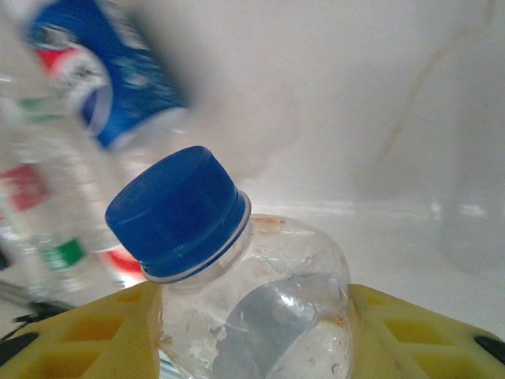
Quick check: the cap seen at x=181, y=212 wider than 5 cm? Yes or no? Answer: no
what depth is the blue-capped bottle seen at x=255, y=283 at
Measure in cm. Number only. Answer: 8.0
